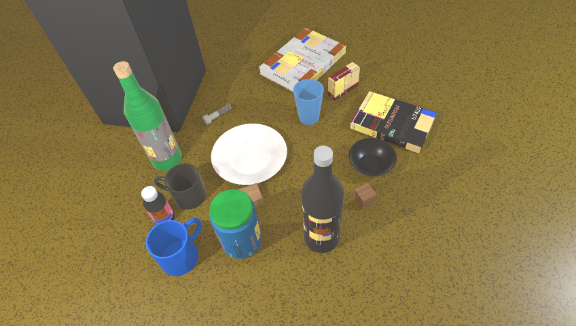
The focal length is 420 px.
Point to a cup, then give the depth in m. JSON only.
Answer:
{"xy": [308, 106], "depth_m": 1.023}

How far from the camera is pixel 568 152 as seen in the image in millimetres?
995

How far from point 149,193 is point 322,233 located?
0.36 m

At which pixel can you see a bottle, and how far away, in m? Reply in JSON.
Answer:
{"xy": [322, 204], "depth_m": 0.727}

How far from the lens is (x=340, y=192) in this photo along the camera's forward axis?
29.06 inches

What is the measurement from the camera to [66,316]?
0.84 meters

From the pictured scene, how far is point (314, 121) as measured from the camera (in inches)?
42.76

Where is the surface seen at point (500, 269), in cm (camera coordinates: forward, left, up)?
(84.2, -42.5, -21.4)

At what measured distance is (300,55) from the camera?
3.967 ft

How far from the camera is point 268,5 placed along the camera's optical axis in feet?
4.61

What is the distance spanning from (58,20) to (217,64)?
0.47m

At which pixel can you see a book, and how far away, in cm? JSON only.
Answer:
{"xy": [393, 121], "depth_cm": 105.2}

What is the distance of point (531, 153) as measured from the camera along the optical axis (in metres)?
1.00

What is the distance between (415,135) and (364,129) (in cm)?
12.3

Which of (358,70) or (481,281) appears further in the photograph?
(358,70)

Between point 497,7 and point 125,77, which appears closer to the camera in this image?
point 125,77

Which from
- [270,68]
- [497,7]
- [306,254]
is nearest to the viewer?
[306,254]

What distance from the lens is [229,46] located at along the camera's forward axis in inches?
50.86

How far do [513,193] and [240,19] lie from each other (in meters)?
0.95

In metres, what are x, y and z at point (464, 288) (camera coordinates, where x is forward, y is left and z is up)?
(0.825, -0.346, -0.246)

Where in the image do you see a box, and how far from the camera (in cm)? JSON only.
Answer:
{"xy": [343, 81], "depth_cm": 109.8}
